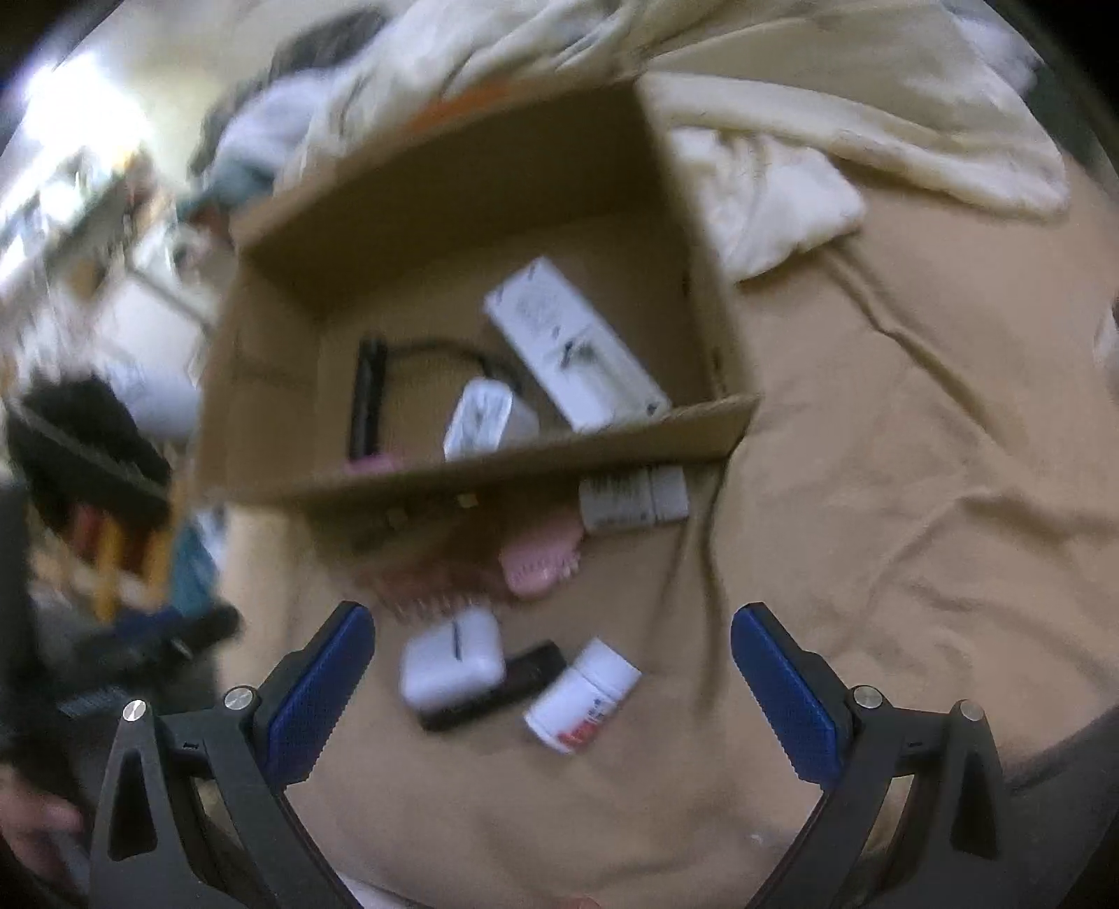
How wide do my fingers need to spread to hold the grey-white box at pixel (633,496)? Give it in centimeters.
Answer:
Roughly 2.5 cm.
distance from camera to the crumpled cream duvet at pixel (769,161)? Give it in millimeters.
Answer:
About 207 mm.
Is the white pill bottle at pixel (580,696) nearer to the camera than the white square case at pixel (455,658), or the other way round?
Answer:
Closer: the white pill bottle
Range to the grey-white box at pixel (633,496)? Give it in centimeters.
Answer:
I'd estimate 18.6 cm.
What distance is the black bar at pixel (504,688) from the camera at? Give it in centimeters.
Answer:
Approximately 18.0 cm.
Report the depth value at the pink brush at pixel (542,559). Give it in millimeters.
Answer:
It's about 194 mm away.
